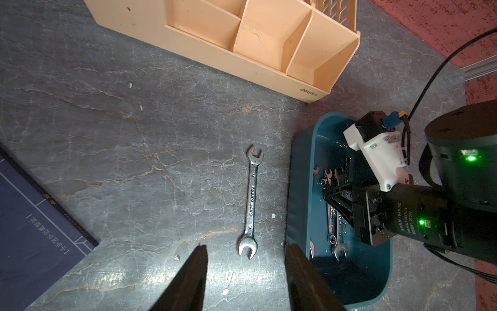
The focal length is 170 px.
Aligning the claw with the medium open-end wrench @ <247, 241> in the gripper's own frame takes 0.1 cm right and 12.7 cm down.
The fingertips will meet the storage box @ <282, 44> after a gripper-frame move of 5.5 cm right, 10.8 cm up and 25.0 cm forward.
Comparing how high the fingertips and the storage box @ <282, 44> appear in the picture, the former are lower.
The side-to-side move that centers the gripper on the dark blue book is 19.7 cm left.
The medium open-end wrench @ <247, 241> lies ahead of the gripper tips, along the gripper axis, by 10.7 cm.
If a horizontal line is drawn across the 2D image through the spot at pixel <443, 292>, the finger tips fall above it.
